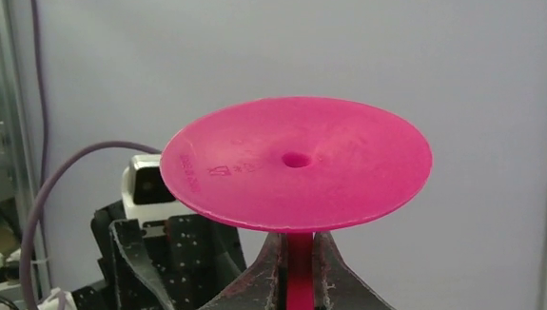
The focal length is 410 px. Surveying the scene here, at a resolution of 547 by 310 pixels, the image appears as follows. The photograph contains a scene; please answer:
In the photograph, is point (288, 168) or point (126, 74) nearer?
point (288, 168)

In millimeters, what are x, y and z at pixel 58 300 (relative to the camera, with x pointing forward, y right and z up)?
(529, -267, -183)

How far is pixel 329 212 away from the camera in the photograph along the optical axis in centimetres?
9.0

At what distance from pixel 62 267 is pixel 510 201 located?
887mm

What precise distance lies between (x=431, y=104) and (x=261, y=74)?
32.7 centimetres

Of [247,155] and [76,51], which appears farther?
[76,51]

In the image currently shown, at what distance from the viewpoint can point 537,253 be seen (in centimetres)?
81.0

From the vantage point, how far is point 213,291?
0.38 m

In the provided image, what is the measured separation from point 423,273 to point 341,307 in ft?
2.71

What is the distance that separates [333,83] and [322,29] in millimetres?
98

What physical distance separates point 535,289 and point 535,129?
35.1 cm

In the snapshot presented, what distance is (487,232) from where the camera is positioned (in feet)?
2.63

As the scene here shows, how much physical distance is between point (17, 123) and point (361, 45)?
0.61 m

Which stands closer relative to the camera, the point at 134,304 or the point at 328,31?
the point at 134,304

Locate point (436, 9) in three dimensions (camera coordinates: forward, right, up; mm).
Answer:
(748, 301, 270)

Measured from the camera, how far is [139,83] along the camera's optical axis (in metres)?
0.76

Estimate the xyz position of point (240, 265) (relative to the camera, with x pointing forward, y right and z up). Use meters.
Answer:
(0.346, -0.027, -0.093)

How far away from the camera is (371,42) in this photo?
755 millimetres

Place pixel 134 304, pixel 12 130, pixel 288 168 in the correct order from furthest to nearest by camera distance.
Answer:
pixel 12 130, pixel 134 304, pixel 288 168

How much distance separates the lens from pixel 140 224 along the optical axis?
0.38m

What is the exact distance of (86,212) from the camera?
785 millimetres

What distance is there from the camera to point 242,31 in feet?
2.47

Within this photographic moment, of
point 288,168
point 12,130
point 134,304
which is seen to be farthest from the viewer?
point 12,130
